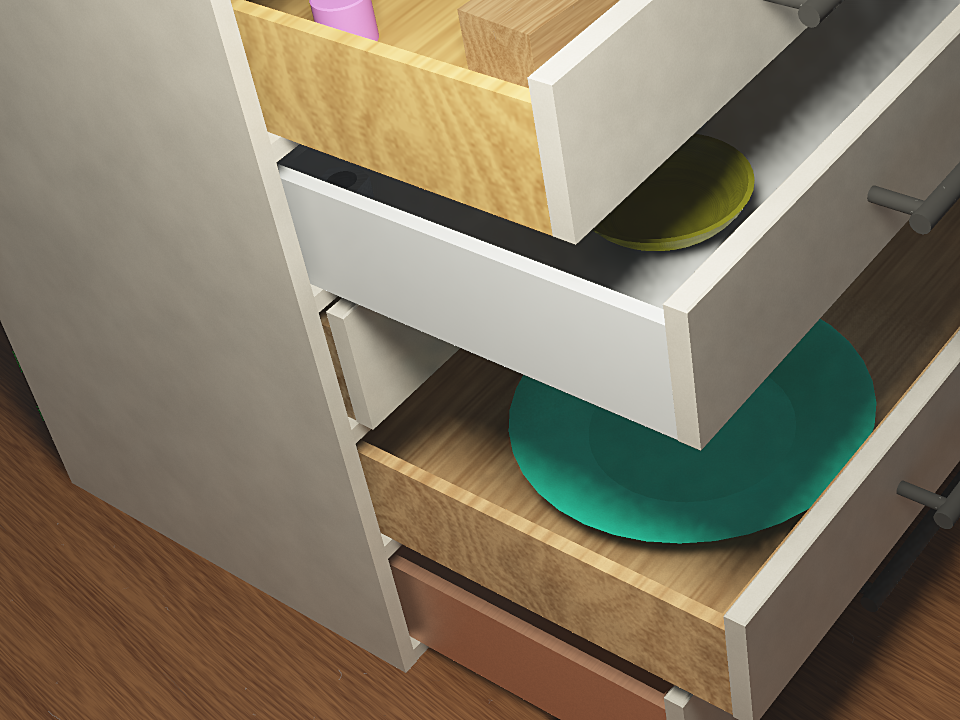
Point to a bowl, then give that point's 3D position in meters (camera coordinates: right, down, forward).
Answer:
(683, 198), at (0.102, -0.081, 0.886)

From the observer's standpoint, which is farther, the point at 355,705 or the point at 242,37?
the point at 355,705

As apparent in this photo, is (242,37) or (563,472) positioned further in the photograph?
(563,472)

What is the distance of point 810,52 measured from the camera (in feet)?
3.192

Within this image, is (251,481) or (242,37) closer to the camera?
(242,37)

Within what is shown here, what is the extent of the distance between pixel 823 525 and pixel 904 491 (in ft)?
0.263

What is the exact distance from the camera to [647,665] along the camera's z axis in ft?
2.983

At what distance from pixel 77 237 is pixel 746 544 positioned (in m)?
0.411

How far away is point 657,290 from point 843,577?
187 millimetres

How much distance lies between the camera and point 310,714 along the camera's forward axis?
1057 mm

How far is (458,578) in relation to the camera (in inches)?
43.36

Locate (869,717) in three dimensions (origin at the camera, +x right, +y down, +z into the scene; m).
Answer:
(0.220, 0.202, 0.994)

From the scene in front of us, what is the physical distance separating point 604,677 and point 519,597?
6.2cm

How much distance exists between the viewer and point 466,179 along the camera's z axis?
752 mm

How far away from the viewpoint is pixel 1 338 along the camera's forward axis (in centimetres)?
137.9

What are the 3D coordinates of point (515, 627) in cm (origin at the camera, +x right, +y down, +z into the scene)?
(2.0, 14.9, 98.3)

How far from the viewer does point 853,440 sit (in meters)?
0.983

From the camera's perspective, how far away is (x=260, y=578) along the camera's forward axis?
1.126 meters
